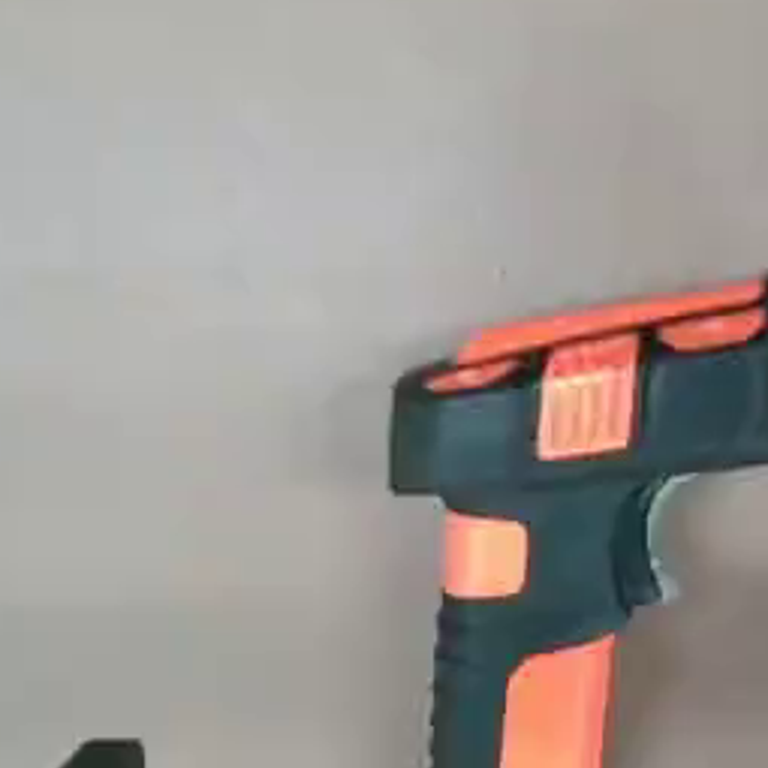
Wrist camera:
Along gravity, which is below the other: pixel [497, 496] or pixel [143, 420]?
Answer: pixel [143, 420]
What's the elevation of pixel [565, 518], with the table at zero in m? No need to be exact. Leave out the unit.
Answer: 0.06
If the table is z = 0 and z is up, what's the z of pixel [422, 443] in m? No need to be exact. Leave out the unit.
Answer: 0.05
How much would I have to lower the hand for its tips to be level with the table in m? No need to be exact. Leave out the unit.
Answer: 0.18
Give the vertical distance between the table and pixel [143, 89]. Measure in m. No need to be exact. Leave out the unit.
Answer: 0.00
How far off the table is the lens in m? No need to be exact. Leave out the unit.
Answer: 0.33
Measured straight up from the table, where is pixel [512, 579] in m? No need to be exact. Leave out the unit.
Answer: 0.05
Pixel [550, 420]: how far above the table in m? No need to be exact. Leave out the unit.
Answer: 0.06
